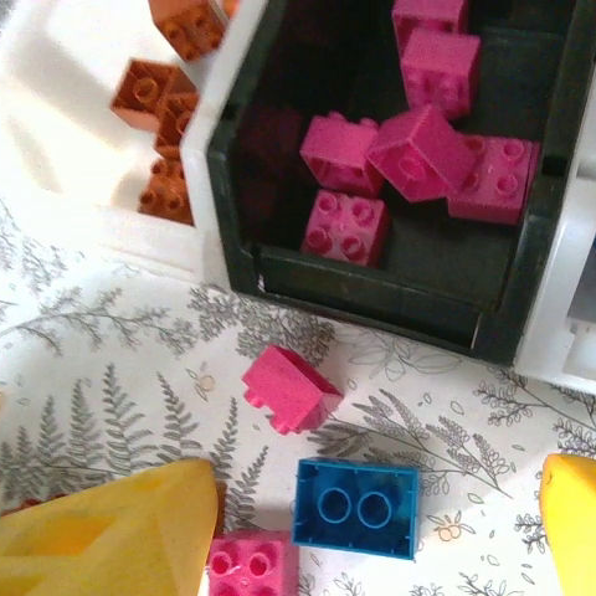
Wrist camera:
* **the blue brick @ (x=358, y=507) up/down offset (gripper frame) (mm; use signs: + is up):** -78
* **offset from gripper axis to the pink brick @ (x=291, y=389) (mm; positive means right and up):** -33, -42
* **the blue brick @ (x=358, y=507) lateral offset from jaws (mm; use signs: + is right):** -6
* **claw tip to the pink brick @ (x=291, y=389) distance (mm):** 104
